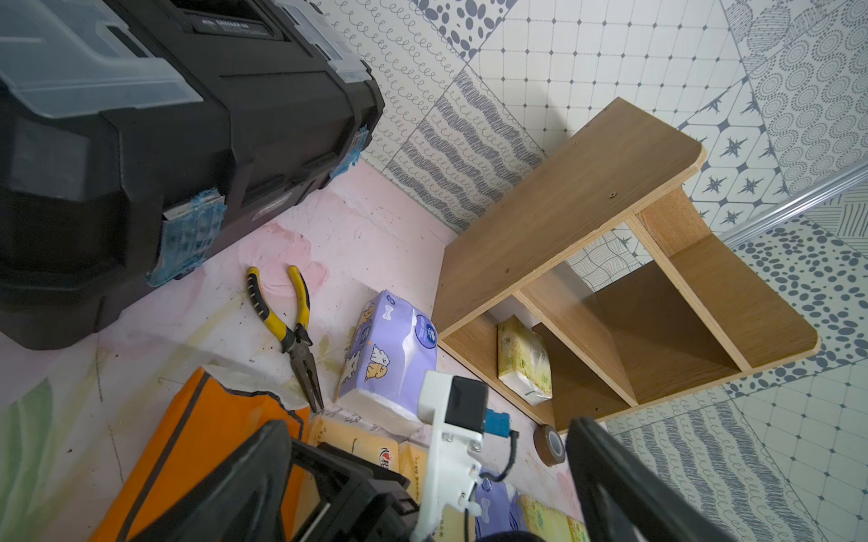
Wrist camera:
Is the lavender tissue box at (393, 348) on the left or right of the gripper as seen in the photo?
left
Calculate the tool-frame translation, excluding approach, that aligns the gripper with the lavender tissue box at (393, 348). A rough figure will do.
left 0.04 m and down 0.15 m
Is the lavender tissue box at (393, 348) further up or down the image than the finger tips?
up
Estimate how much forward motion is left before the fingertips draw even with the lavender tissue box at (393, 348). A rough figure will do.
about 0.21 m
